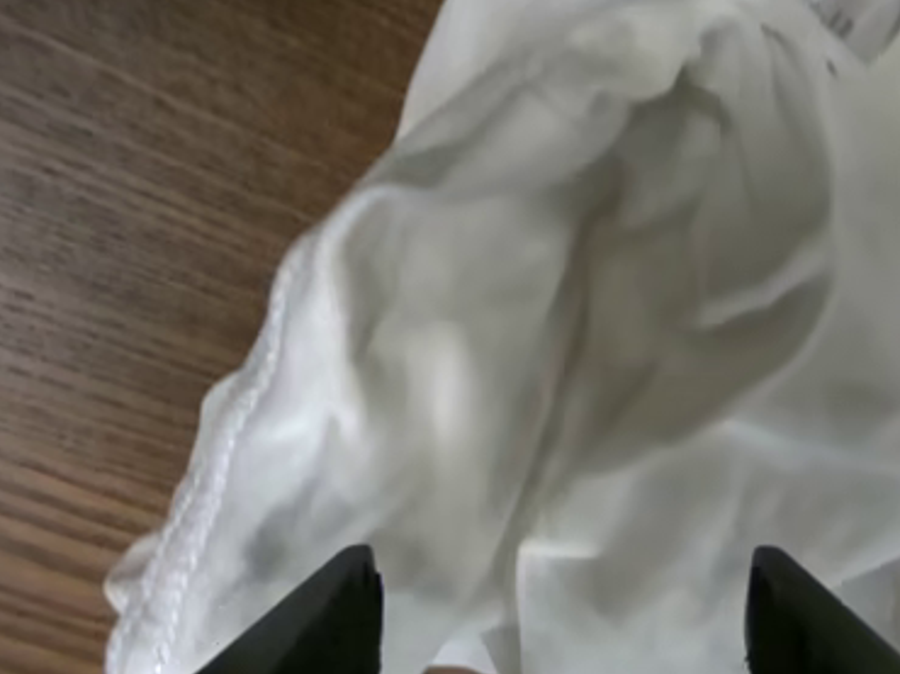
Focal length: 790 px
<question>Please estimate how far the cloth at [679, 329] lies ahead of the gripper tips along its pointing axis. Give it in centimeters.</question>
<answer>4.4 centimetres</answer>
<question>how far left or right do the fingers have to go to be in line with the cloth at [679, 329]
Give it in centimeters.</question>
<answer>right: 1.9 centimetres</answer>
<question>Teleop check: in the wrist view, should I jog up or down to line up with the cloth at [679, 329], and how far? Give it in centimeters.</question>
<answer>up: 1.2 centimetres</answer>
